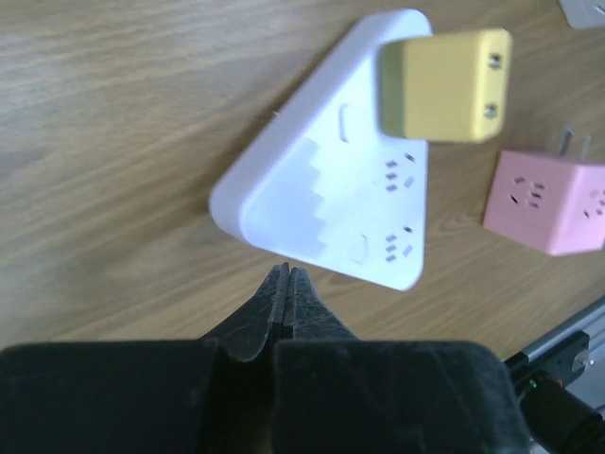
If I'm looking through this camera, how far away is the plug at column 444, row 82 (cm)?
14.4 cm.
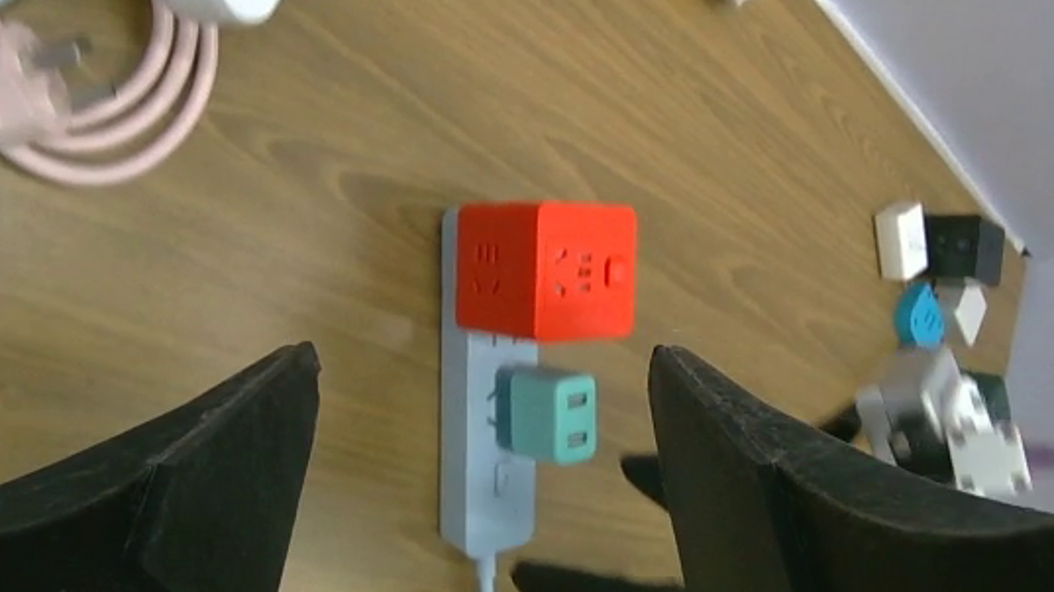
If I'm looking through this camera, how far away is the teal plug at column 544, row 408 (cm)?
34.9 cm.
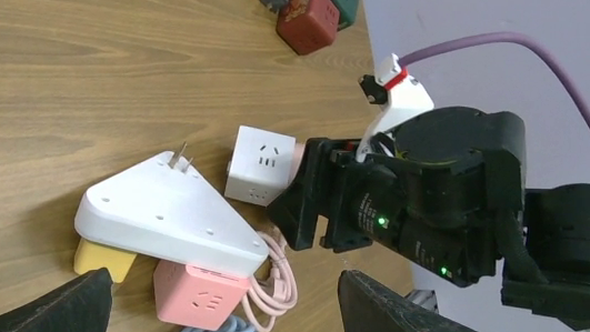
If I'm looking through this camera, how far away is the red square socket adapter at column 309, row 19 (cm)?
52.9 cm.
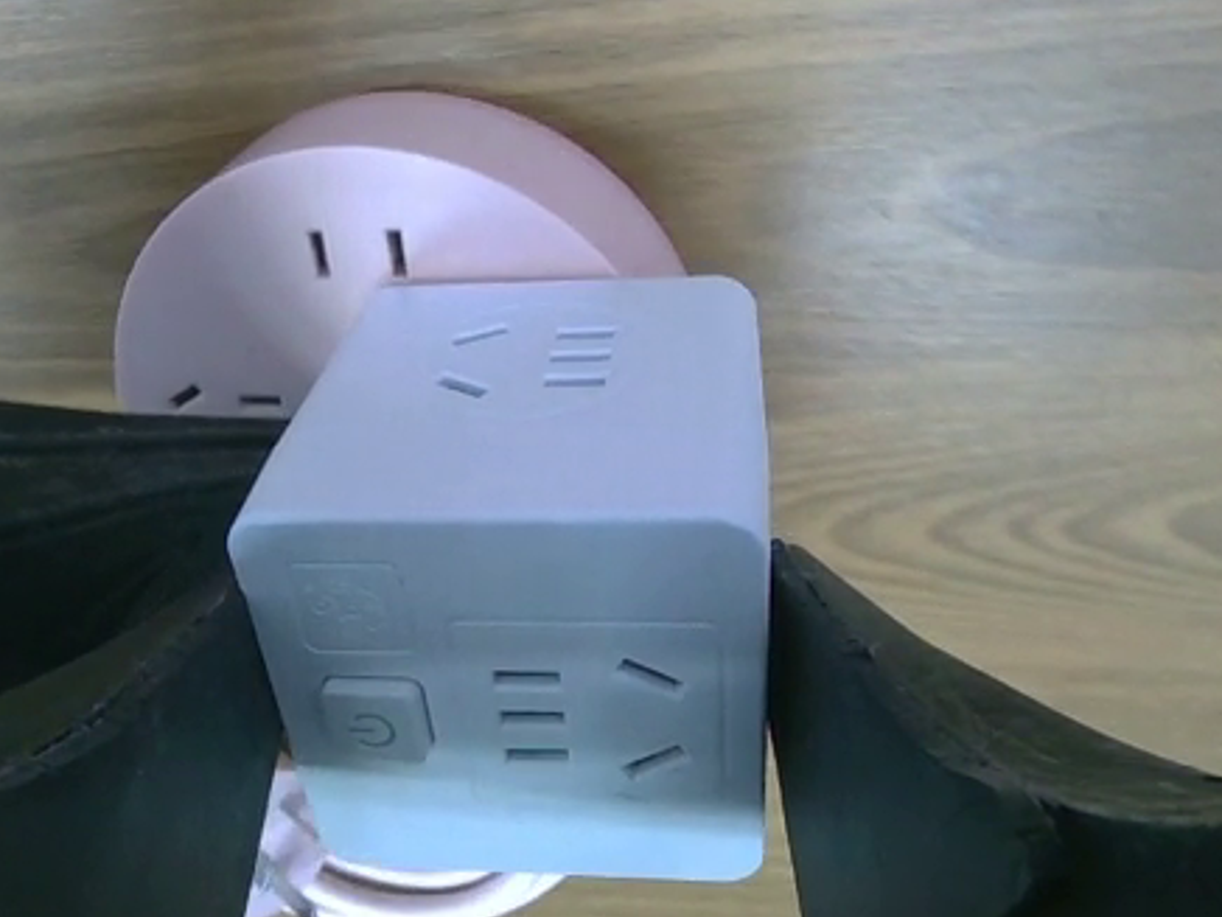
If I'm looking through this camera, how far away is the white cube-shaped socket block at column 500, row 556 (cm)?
11.6 cm.
